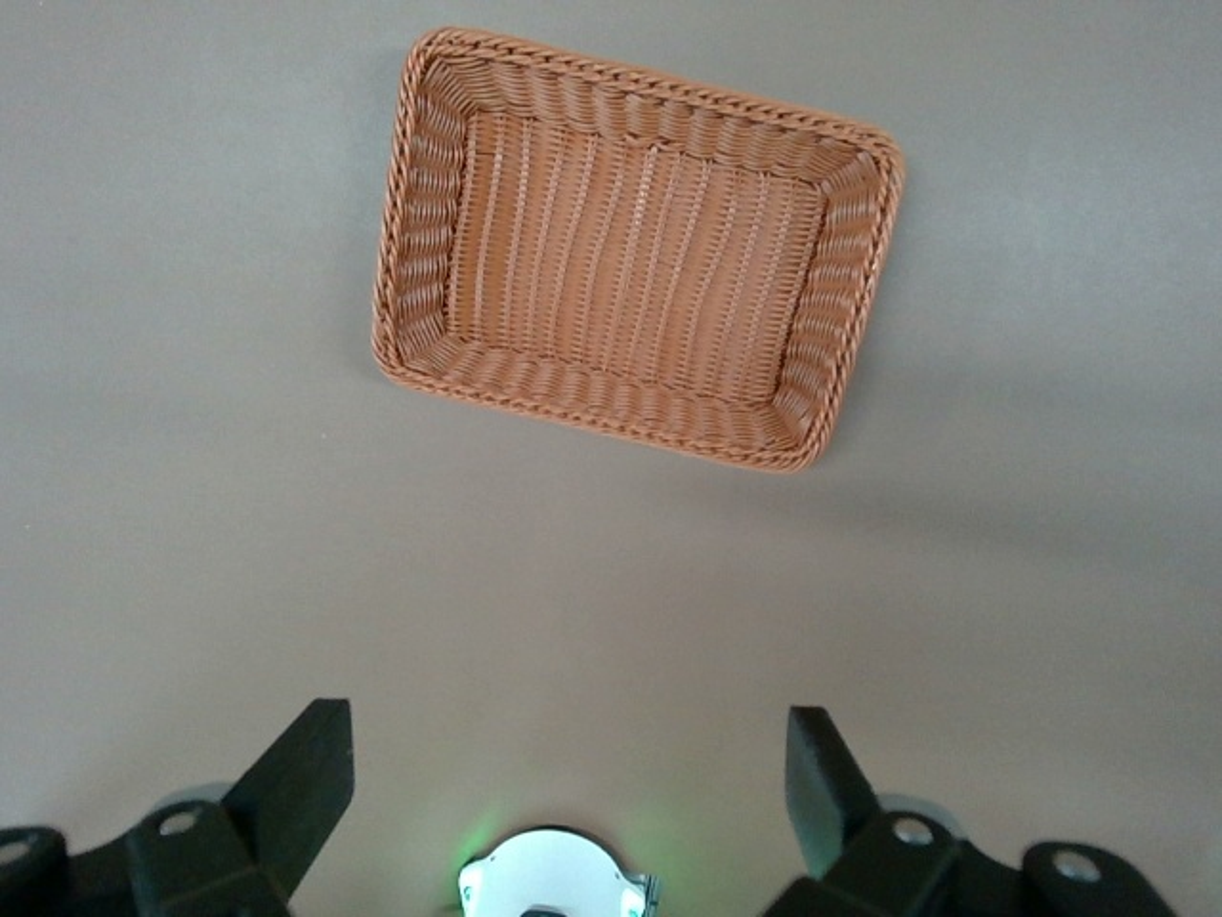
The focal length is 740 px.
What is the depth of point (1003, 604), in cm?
64.1
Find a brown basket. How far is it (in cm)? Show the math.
Position in the image: (634, 253)
Opposite edges: (387, 195), (867, 308)
Span in pixels = √((867 − 387)² + (308 − 195)²) = 493 px
Actual span ≈ 34.2 cm
Distance = focal length × actual span ÷ span in pixels = 740 × 34.2 ÷ 493 = 51.3 cm
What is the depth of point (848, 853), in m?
0.104
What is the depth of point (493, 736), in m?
0.698
